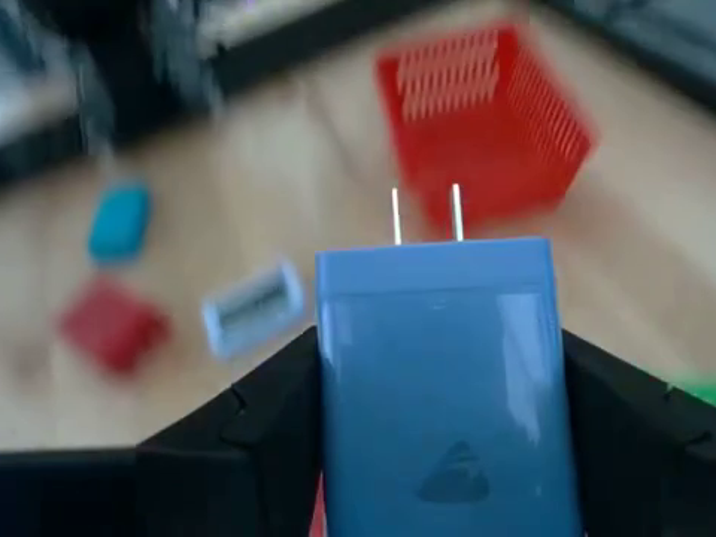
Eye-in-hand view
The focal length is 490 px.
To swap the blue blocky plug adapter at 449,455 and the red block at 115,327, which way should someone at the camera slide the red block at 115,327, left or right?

right

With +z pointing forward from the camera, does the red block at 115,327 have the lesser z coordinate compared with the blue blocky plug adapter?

no

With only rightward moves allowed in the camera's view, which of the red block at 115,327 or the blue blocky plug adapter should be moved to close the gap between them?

the red block

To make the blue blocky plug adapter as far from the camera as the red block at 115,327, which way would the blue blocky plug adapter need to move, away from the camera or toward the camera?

away from the camera

